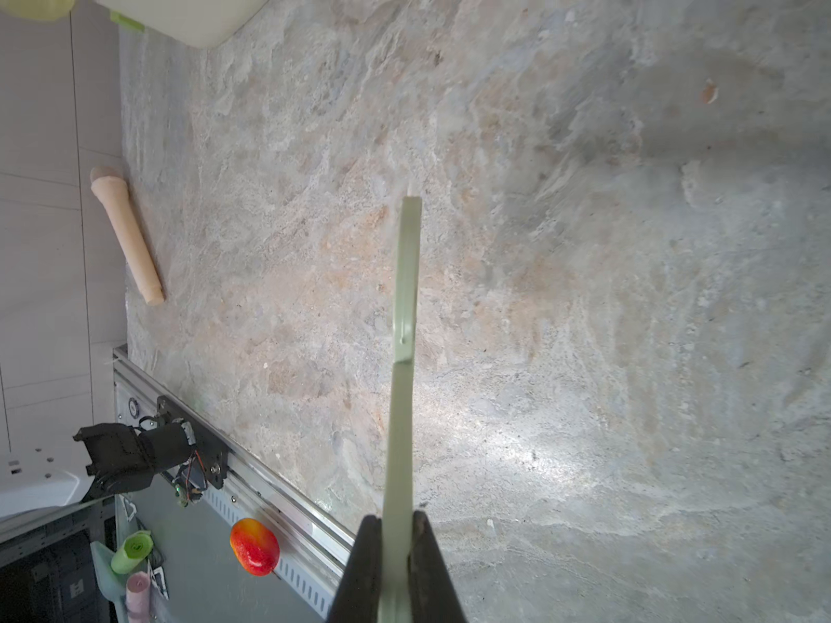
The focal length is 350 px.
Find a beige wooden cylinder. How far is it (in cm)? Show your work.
Pixel: (110, 191)
Edge pixels: (99, 167), (163, 301)
Apparent span = sqrt((163 - 99)^2 + (301 - 167)^2) = 148 px
Real span: about 23.4 cm
Distance = focal length * real span / apparent span = 350 * 23.4 / 148 = 55.3 cm
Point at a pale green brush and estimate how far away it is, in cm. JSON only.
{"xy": [398, 496], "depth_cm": 8.7}
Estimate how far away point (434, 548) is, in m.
0.08
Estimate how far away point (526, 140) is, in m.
0.24
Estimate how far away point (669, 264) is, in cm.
20.9
